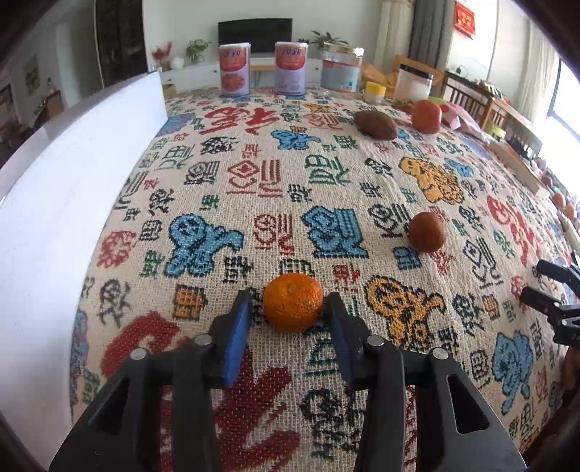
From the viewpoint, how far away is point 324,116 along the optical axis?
0.319 m

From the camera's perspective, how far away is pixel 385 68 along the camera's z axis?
6.008 feet

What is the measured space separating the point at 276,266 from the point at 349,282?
48 mm

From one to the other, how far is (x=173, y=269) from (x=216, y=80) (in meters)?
2.819

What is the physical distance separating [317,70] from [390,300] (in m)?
2.824

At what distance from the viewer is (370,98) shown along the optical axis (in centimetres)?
40.8

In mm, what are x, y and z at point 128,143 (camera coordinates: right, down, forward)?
(-187, -113, 196)

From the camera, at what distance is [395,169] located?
0.751 feet

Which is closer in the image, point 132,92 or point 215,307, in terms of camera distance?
point 215,307

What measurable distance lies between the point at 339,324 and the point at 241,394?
6.3cm

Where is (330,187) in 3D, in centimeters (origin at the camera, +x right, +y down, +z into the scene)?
(4.0, -4.9, 19.8)

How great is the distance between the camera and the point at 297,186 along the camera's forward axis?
0.197 m

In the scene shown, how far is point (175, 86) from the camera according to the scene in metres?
1.958

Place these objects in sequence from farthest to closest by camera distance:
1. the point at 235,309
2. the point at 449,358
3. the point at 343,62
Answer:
the point at 343,62
the point at 235,309
the point at 449,358

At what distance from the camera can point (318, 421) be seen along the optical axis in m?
0.086

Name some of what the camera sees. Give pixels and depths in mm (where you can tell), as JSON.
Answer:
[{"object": "small mandarin", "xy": [293, 307], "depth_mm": 104}, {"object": "patterned tablecloth", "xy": [254, 203], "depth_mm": 180}, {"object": "white box", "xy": [73, 189]}]

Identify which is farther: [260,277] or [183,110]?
[183,110]

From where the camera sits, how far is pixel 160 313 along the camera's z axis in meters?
0.117
